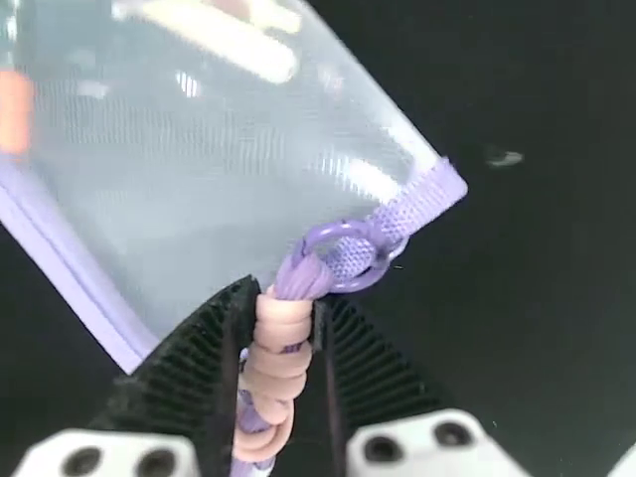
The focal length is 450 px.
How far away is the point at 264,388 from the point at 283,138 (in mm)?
103

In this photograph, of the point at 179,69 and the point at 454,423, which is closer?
the point at 454,423

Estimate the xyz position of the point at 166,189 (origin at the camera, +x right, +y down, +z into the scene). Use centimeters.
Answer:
(-6.1, -1.9, 18.9)

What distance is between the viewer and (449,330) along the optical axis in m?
0.246

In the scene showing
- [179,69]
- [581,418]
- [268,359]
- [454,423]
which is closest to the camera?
[454,423]

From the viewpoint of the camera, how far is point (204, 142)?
0.186 metres

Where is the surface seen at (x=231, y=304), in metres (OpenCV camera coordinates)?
(-0.022, 0.019, 0.122)

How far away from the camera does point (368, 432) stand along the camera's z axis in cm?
8.3

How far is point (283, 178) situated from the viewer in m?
0.190

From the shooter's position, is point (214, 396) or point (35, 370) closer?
point (214, 396)

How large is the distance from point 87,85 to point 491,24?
175 millimetres

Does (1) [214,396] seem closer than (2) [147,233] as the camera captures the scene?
Yes

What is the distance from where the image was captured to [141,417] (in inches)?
3.36

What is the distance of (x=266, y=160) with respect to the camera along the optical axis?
189 mm

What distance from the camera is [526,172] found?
225mm

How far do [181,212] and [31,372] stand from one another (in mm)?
131

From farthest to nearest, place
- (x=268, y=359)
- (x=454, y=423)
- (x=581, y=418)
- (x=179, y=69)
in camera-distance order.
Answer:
(x=581, y=418) > (x=179, y=69) > (x=268, y=359) > (x=454, y=423)

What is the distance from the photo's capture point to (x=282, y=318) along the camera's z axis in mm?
126

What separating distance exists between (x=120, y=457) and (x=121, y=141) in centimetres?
14.2

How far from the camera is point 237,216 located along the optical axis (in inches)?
7.60

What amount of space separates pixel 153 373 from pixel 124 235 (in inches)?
4.52

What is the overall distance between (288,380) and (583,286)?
0.199 meters

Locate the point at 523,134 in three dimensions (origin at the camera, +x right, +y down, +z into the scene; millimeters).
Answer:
(102, -49, 219)
